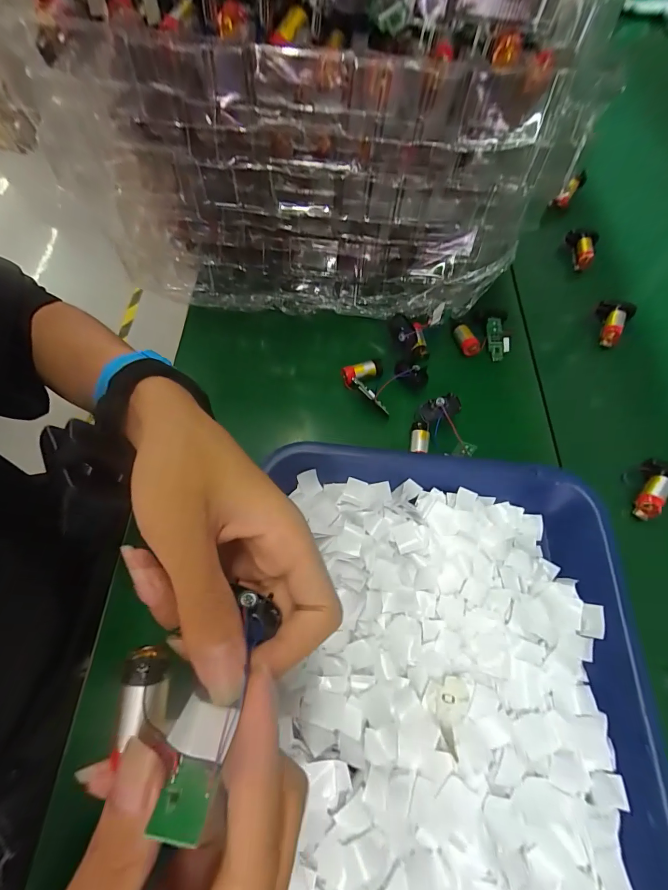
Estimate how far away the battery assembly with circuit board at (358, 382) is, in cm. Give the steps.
Opposite edges: (377, 360), (386, 416)
True size ≈ 4.9 cm
Size in pixels = √((386 - 377)² + (416 - 360)²) = 57 px
Focal length ≈ 370 px
Distance = focal length · true size / size in pixels = 370 · 4.9 / 57 = 31.8 cm
